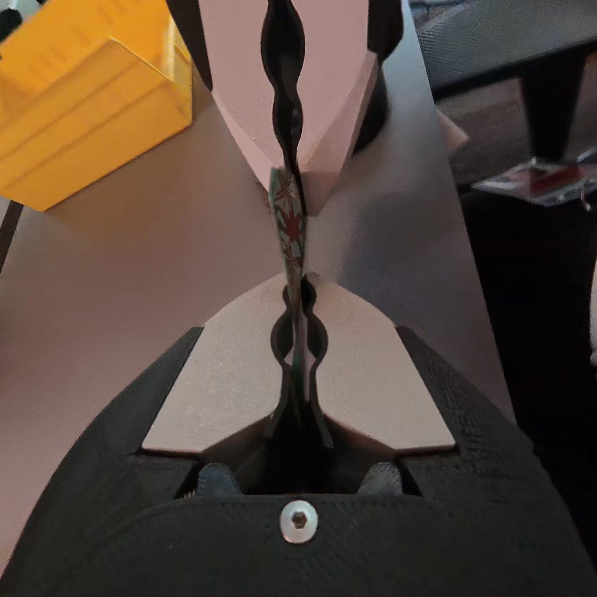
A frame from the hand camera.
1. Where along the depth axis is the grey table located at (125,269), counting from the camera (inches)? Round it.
About 13in
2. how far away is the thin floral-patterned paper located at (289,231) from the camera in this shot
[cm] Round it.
About 11cm
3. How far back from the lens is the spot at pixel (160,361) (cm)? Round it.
About 8cm
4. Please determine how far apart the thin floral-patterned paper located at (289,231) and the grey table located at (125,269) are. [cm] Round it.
About 28cm
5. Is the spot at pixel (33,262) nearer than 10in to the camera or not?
Nope
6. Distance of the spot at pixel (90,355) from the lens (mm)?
About 311mm
